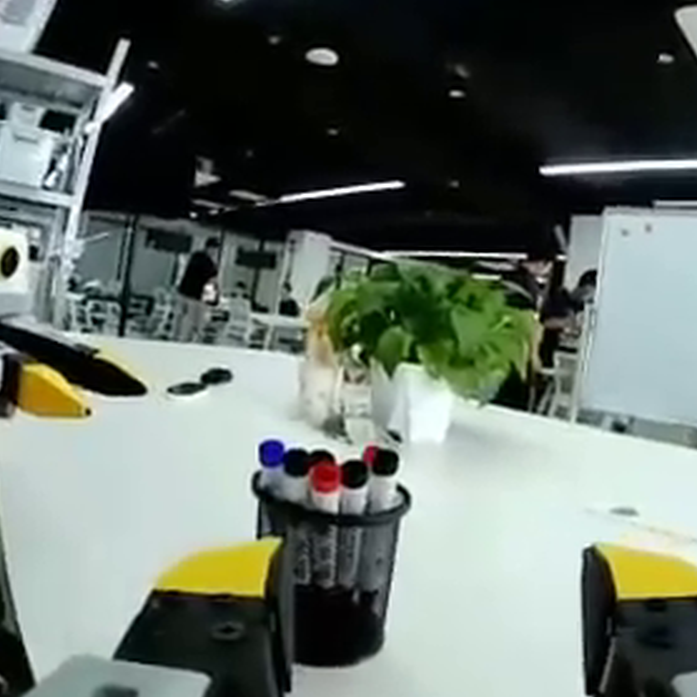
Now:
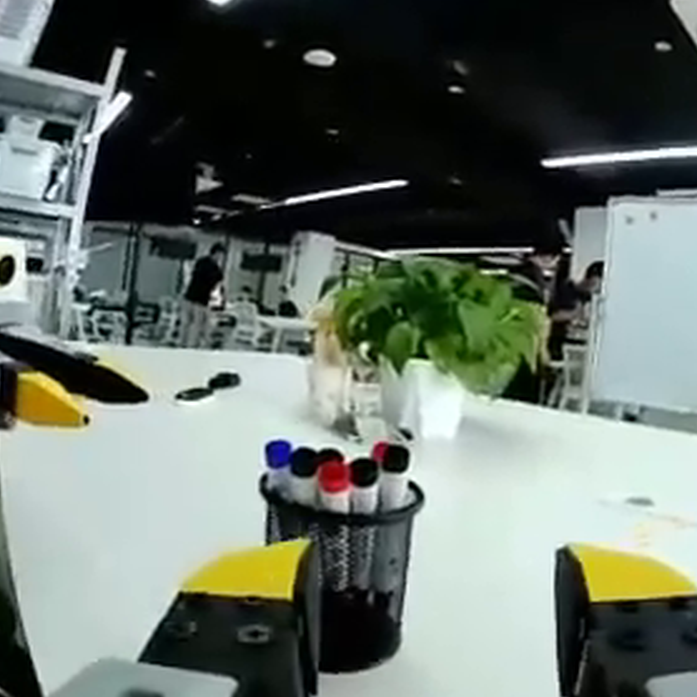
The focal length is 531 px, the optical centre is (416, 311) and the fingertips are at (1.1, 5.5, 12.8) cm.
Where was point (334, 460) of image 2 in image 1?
[326, 461]
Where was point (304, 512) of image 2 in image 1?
[295, 511]
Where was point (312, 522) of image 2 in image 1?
[302, 521]
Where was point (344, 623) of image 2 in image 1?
[323, 620]
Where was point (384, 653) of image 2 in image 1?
[367, 650]
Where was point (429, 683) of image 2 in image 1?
[414, 681]
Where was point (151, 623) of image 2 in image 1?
[128, 619]
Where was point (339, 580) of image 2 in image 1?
[327, 578]
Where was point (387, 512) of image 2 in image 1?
[375, 513]
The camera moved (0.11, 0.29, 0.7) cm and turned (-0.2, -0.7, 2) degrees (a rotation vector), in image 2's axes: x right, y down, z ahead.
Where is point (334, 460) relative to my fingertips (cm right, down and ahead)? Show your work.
In image 1: (326, 461)
Lens distortion: small
With the camera's turn undone = (326, 461) rotated by (0.2, 0.7, -2) degrees = (338, 462)
Shift in x = 338 - 334 = 4 px, too small to triangulate
Depth by eye ≈ 23.9 cm
Right of the camera ≈ -3.9 cm
Down from the camera ≈ 6.9 cm
Offset = (right, down, depth) - fingertips = (-3.9, 6.9, 23.9) - (1.1, 5.5, 12.8) = (-5.0, 1.4, 11.1) cm
If I closed now, would that point be between the fingertips? no
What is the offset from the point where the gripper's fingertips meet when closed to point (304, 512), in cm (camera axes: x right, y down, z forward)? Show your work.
In image 1: (295, 511)
Lens distortion: too large to triangulate
Depth by eye ≈ 23.4 cm
Right of the camera ≈ -5.3 cm
Down from the camera ≈ 9.5 cm
Offset = (right, down, depth) - fingertips = (-5.3, 9.5, 23.4) - (1.1, 5.5, 12.8) = (-6.4, 4.0, 10.6) cm
If I closed now, would that point be between the fingertips? no
